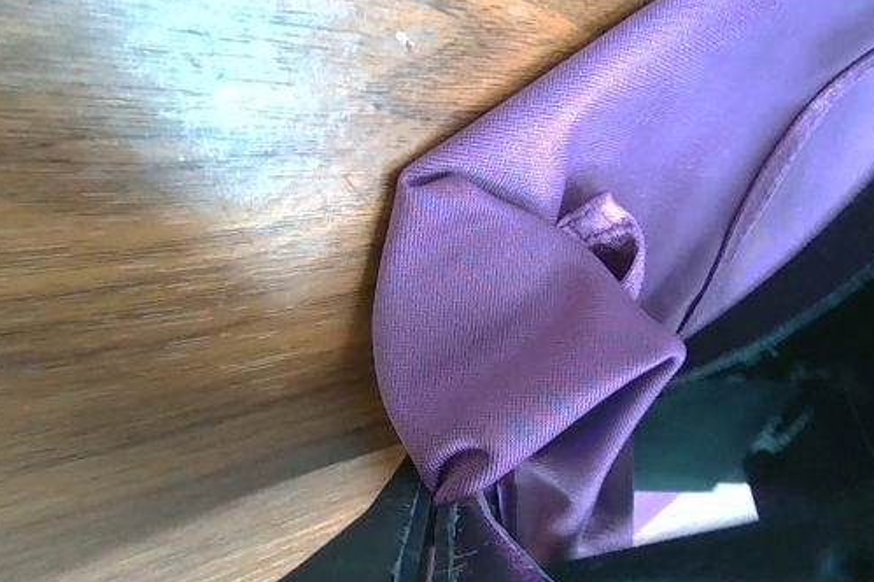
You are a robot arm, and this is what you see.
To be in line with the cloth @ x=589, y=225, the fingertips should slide 1.2in to the right.
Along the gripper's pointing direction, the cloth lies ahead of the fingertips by 1.1in.
